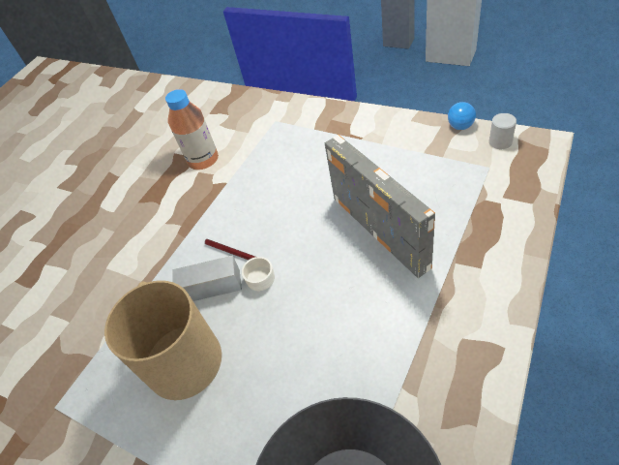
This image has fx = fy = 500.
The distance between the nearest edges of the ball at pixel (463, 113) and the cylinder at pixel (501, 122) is 29 millimeters.
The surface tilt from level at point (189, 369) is 90 degrees.
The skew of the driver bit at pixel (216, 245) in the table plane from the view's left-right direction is 28 degrees.
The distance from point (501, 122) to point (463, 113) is 56 millimeters.
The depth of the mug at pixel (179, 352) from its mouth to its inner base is 97 millimeters.
